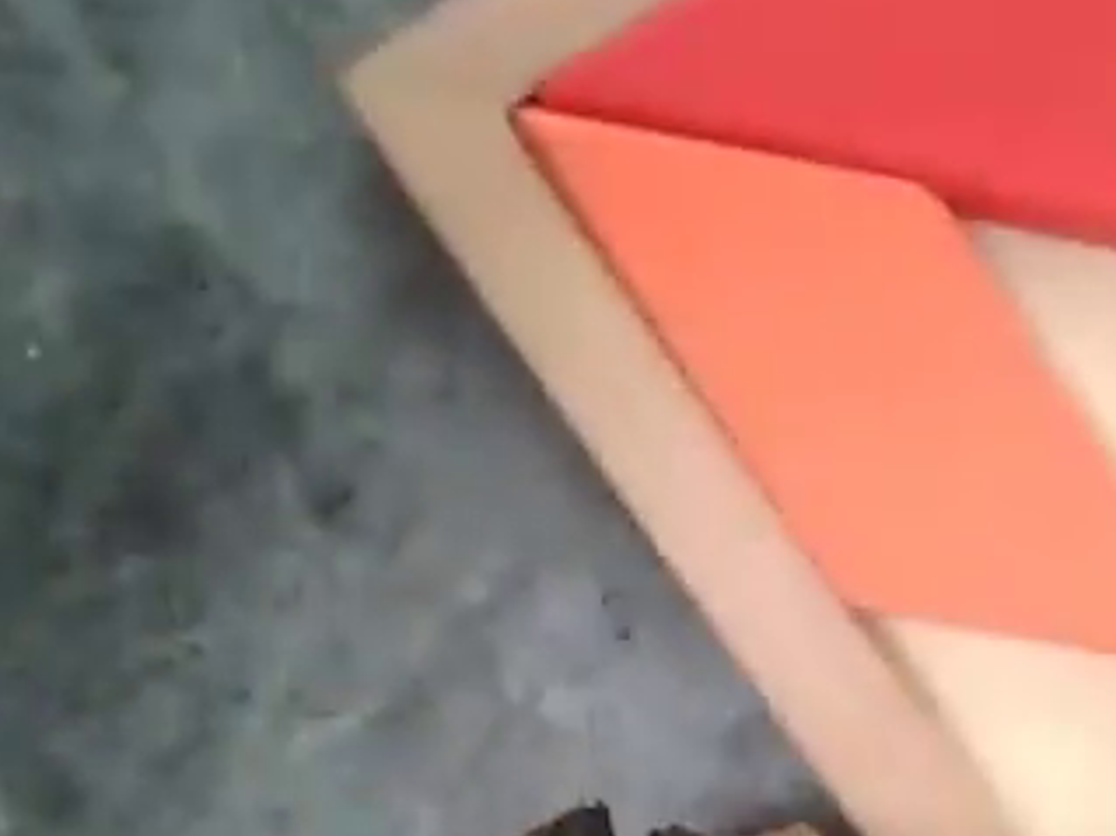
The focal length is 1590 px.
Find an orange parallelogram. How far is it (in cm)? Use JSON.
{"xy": [890, 386], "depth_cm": 13.3}
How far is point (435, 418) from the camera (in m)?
0.134
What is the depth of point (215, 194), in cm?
13.2
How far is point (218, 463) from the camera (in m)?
0.132
